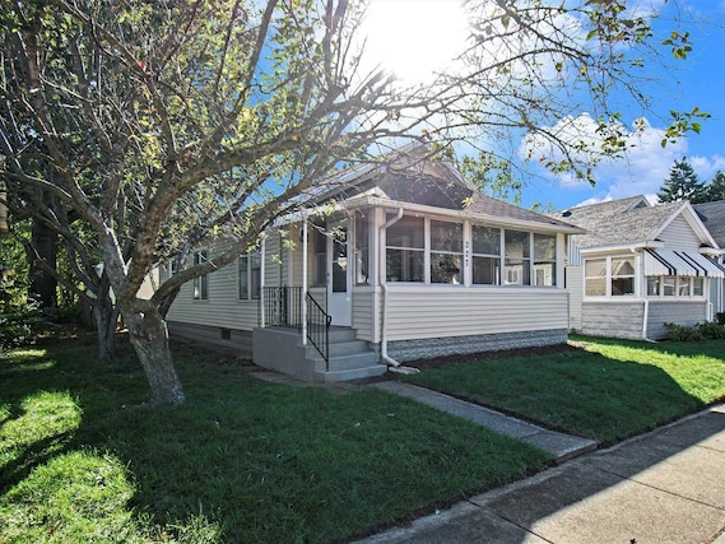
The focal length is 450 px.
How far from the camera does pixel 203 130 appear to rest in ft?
14.1

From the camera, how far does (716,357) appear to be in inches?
385

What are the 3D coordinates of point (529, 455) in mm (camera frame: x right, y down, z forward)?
(1554, 1706, 4162)

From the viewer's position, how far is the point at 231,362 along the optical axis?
31.9ft

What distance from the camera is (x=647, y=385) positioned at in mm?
6820

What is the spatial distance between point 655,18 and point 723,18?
1.62 ft

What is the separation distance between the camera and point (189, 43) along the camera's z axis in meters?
5.32

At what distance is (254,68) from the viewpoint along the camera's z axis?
4384 millimetres

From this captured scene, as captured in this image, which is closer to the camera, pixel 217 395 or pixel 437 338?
pixel 217 395

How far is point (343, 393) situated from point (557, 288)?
7.32 metres

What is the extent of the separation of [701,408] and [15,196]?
12.7 metres

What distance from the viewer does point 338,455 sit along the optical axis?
3902 millimetres

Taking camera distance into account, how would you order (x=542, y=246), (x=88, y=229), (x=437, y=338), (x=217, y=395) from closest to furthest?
(x=217, y=395)
(x=437, y=338)
(x=542, y=246)
(x=88, y=229)

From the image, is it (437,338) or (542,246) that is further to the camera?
(542,246)

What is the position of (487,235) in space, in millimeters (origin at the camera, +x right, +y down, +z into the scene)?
(2831, -835, 10163)

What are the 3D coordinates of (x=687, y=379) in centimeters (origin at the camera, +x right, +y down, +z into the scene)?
(550, 181, 748)

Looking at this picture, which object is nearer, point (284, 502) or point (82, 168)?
point (284, 502)

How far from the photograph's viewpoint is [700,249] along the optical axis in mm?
15979

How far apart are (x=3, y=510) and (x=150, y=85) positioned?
10.9 feet

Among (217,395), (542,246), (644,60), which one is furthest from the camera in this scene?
(542,246)

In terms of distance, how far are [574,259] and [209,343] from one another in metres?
11.9

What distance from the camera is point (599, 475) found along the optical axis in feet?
12.9

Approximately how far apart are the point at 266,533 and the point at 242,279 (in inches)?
382
